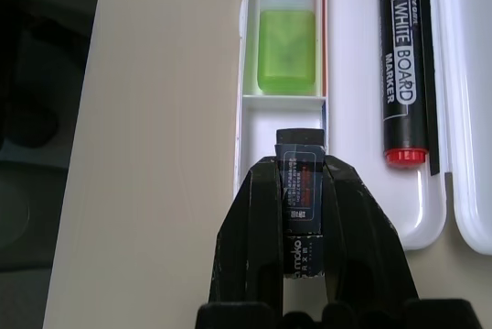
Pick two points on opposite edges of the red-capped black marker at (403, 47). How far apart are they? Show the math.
Actual span ≈ 1.8 cm
Endpoints: (380, 48), (422, 47)
Span in the image = √((422 − 380)² + (48 − 47)²) = 42 px
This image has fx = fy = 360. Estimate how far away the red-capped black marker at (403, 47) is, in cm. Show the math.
Distance from the camera = focal length × actual span ÷ span in the image = 360 × 1.8 ÷ 42 = 15.4 cm
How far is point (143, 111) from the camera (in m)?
0.165
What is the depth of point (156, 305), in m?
0.149
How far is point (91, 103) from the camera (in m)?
0.165
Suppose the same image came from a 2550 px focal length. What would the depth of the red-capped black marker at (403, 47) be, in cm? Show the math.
Distance from the camera = focal length × actual span ÷ span in the image = 2550 × 1.8 ÷ 42 = 109.3 cm
